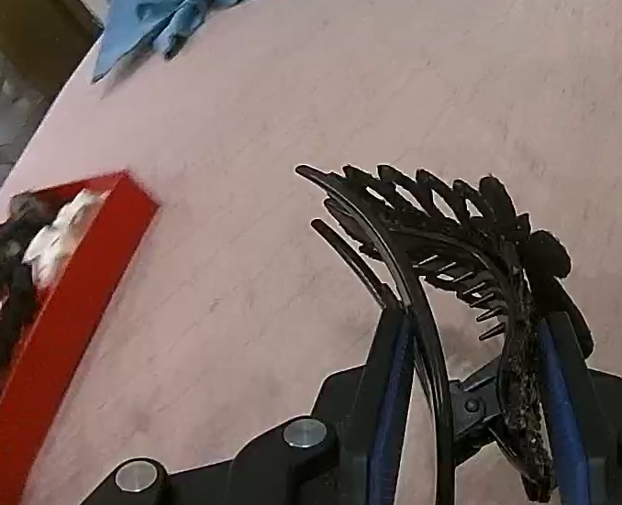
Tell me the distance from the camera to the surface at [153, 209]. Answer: Approximately 37.3 cm
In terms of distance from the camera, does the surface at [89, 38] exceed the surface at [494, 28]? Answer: Yes
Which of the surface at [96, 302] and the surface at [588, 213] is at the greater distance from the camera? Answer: The surface at [96, 302]
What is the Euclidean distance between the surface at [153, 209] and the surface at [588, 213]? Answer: Approximately 28.5 cm
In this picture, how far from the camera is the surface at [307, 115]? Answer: Approximately 31.9 cm
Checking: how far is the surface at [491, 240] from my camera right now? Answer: Approximately 12.9 cm
